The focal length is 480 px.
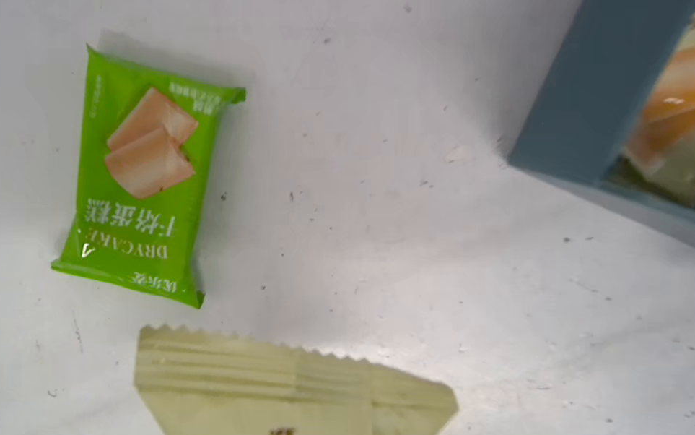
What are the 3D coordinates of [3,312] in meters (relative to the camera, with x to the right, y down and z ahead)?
(-0.127, 0.033, 0.161)

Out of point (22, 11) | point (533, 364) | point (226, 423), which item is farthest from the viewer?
point (533, 364)

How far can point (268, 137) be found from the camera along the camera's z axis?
162 mm

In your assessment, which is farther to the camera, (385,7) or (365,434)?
(385,7)

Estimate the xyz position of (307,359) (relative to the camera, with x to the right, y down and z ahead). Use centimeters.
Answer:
(-0.7, 2.3, 8.5)

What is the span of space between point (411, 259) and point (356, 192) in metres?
0.03

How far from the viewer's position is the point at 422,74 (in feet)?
0.54

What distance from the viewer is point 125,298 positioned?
0.17 meters

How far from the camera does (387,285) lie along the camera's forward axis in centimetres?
17.5

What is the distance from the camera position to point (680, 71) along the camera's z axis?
16.5cm

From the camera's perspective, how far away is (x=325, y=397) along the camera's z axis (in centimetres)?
8.0

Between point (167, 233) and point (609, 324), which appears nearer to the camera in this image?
point (167, 233)

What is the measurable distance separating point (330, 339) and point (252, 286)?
3.3cm

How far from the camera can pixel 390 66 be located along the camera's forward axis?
0.531ft

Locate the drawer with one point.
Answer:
(613, 33)

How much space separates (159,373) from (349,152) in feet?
0.34

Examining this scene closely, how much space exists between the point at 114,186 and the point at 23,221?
4.4 cm

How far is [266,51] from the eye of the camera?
15.7 cm
